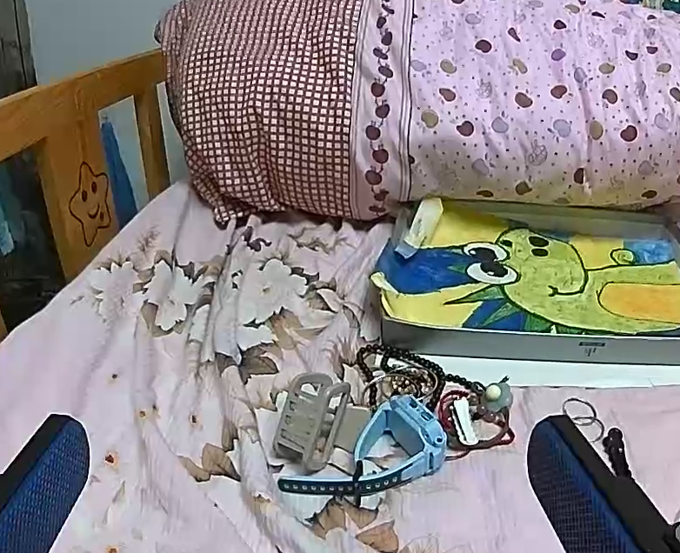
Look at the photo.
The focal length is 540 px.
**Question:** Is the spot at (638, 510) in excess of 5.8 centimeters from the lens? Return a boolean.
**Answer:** true

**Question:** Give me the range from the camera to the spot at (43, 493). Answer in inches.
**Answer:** 3.3 inches, roughly.

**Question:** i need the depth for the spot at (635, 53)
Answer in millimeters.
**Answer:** Roughly 523 millimeters.

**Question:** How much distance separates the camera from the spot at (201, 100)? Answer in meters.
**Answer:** 0.612 meters from the camera.

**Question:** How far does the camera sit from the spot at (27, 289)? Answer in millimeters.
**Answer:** It's roughly 1597 millimeters from the lens.

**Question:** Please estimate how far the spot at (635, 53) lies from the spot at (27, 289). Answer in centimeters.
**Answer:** About 180.2 centimeters, straight-line.

